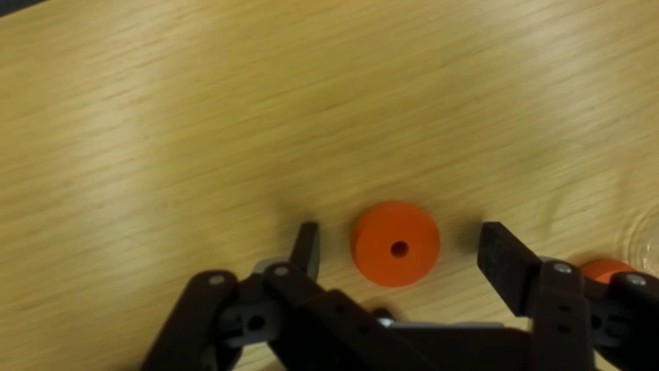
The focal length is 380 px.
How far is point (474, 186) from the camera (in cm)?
16.3
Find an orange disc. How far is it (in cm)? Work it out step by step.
Location: (394, 233)
Edge pixels: (352, 244), (439, 244)
Apparent size = 439 − 352 = 87 px
Actual size ≈ 3.6 cm
Depth = focal length × actual size ÷ apparent size = 380 × 3.6 ÷ 87 = 15.7 cm
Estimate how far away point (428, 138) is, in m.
0.16
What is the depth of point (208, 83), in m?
0.14
